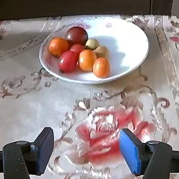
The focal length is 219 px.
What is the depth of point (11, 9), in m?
0.477
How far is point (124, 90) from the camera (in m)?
0.322
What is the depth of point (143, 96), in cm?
30.8
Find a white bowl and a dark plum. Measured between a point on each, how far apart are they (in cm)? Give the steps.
White bowl: pixel (130, 46), depth ≈ 37.5 cm
Dark plum: pixel (76, 36), depth ≈ 37.4 cm
Difference in the image plane ≈ 9.6 cm
Depth difference = 37.5 - 37.4 = 0.1 cm
Distance = √(difference in the image plane² + depth difference²) = √(9.6² + 0.1²) = 9.6 cm
